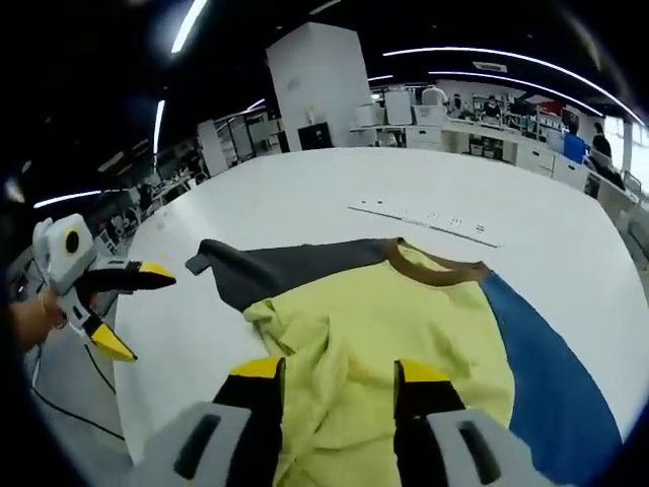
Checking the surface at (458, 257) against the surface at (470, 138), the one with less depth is the surface at (458, 257).
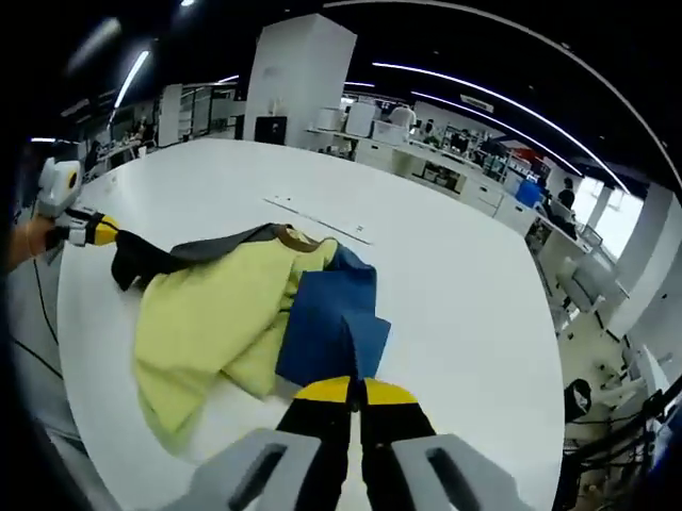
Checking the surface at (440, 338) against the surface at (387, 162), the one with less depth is the surface at (440, 338).
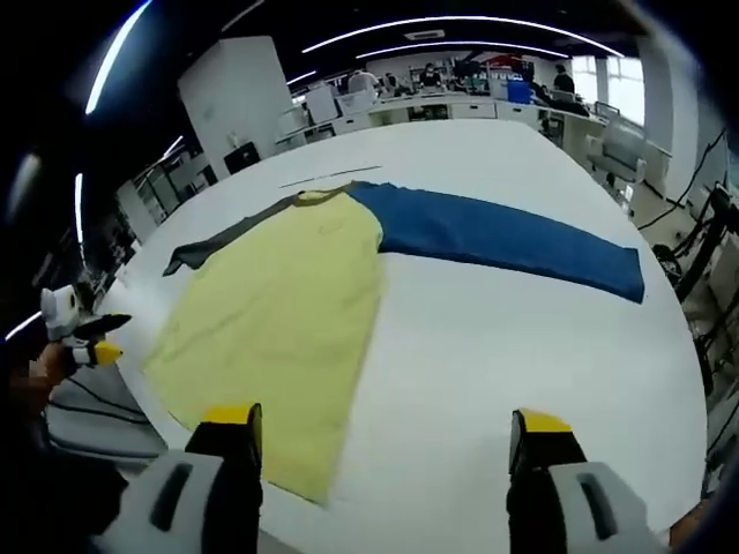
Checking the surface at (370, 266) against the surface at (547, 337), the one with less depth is the surface at (547, 337).
